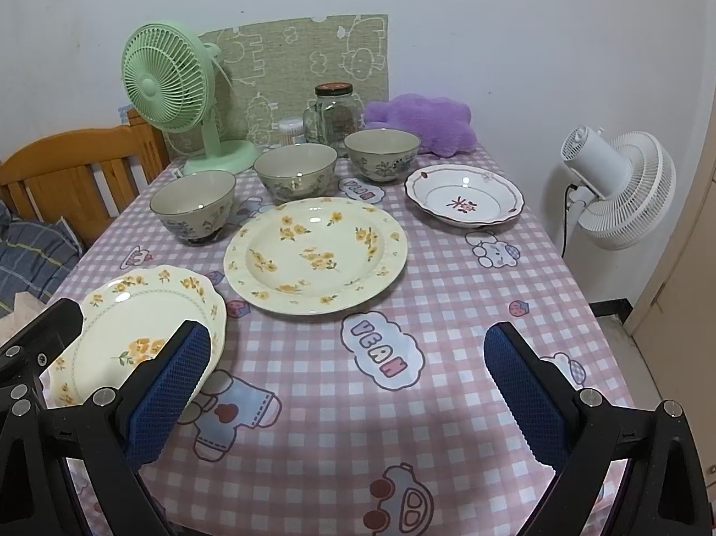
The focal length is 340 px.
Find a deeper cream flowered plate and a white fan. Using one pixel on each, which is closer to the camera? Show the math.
Deeper cream flowered plate: pixel (320, 255), depth ≈ 40.3 cm
White fan: pixel (622, 198), depth ≈ 52.2 cm
Comparison: 40.3 < 52.2
Answer: deeper cream flowered plate
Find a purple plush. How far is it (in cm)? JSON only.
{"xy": [439, 121], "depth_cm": 61.3}
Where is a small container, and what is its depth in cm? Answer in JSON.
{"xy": [289, 126], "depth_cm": 62.9}
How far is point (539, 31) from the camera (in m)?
0.564
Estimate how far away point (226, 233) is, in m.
0.463
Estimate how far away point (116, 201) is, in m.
0.833
